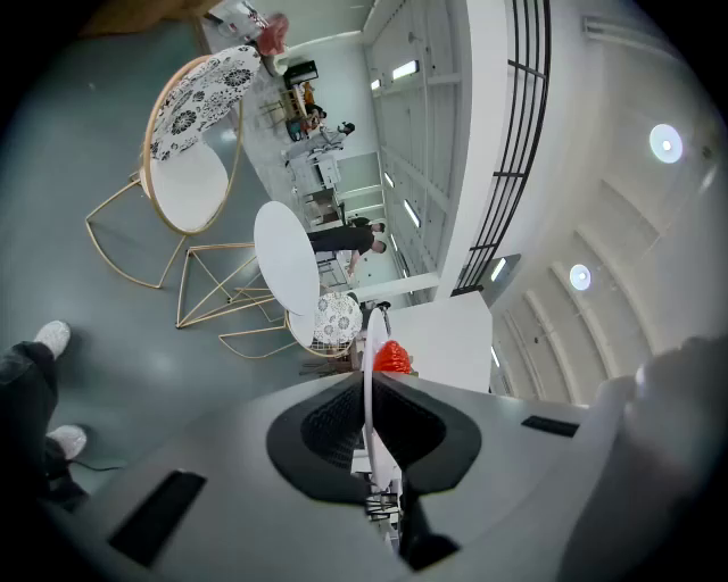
is point (487, 343) closer than 2 m to the camera
Answer yes or no.
No.
Where along the depth axis is point (497, 363), counting from the camera? (in metres)
6.19 m.
Which is farther from the spot the photo was taken from, point (461, 186) or point (473, 375)?
Point (473, 375).
